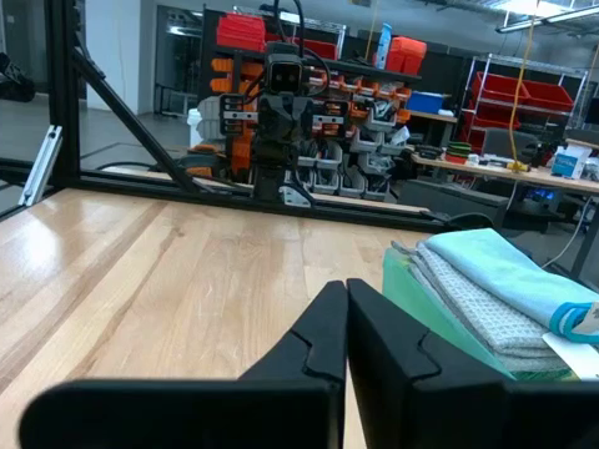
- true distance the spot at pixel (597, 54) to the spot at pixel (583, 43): 24.2 centimetres
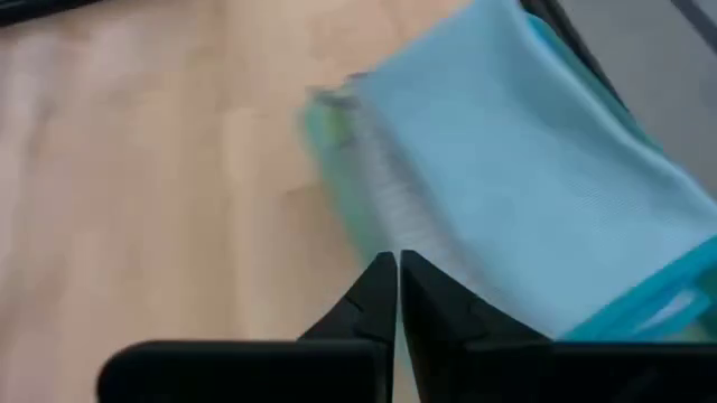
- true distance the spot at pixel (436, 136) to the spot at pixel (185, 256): 21.7 centimetres
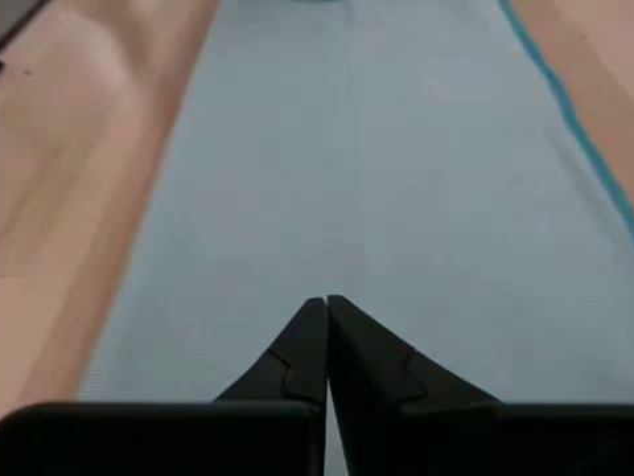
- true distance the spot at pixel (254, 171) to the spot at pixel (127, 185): 6.6 centimetres
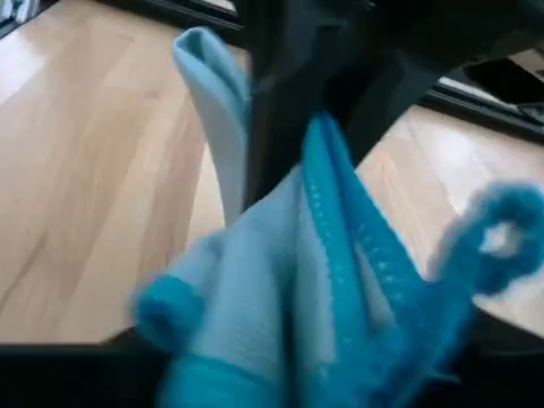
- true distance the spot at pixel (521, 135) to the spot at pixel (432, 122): 18.5 centimetres
